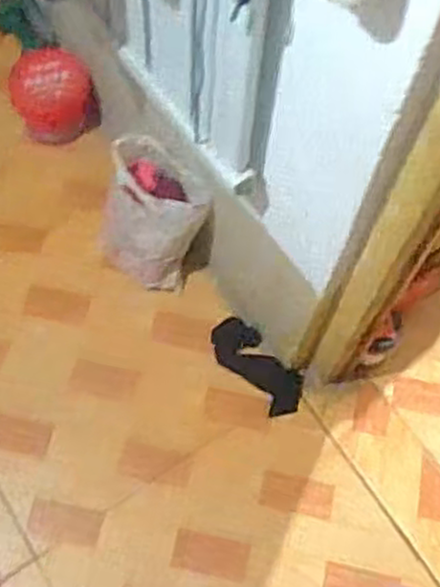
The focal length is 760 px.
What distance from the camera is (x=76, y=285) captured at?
5.714 feet

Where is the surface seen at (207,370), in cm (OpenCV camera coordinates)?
(-3.1, 16.9, 171.6)

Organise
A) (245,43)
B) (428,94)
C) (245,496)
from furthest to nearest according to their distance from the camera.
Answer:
(245,496) > (245,43) > (428,94)

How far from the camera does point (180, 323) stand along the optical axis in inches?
68.55

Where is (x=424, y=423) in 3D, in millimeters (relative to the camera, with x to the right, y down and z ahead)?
(452, 286, 1720)

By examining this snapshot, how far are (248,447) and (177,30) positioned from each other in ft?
3.002

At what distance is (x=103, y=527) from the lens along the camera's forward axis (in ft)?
5.166

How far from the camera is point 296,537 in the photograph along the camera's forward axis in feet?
5.131

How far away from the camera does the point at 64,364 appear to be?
1.682m

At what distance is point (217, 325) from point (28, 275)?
17.70 inches

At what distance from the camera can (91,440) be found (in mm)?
1633

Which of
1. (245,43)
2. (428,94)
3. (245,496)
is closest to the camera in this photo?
(428,94)

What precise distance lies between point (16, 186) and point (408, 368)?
102.0 cm

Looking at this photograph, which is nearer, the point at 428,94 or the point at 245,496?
the point at 428,94

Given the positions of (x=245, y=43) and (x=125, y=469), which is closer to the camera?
(x=245, y=43)

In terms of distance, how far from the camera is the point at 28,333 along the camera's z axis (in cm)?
168.7

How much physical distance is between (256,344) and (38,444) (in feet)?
1.686

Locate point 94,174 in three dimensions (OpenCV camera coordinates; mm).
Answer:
(-308, -291, 1830)

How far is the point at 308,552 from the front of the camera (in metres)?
1.551

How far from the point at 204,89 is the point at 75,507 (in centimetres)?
92.4

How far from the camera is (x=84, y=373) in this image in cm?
168.4

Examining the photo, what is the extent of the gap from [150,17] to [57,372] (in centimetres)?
83.1
